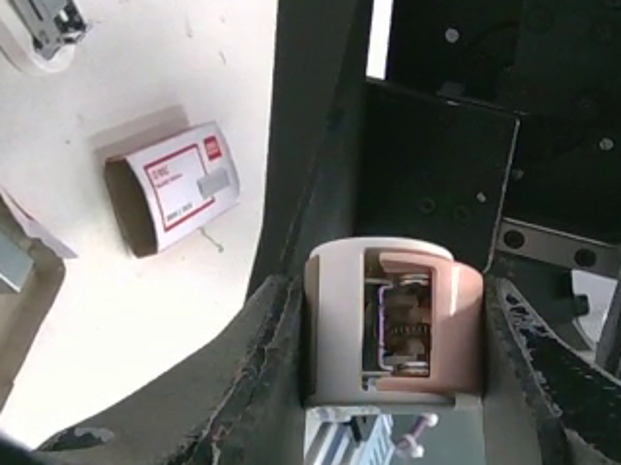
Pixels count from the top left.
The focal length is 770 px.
Check whether the distance from the camera to the point at x=365, y=166 exceeds 8 centimetres. -> Yes.
Check whether the distance from the camera to the point at x=41, y=71 exceeds 62 centimetres. -> No.
Check whether the distance from the camera to the point at x=505, y=294 exceeds 7 centimetres. -> Yes.
Check whether the distance from the camera to the point at x=166, y=109 exceeds 20 centimetres. -> Yes.
Check whether the distance from the camera to the point at x=240, y=96 exceeds 30 centimetres. -> Yes.
Check whether the distance from the camera to the point at x=565, y=448 exceeds 3.3 centimetres. -> Yes.
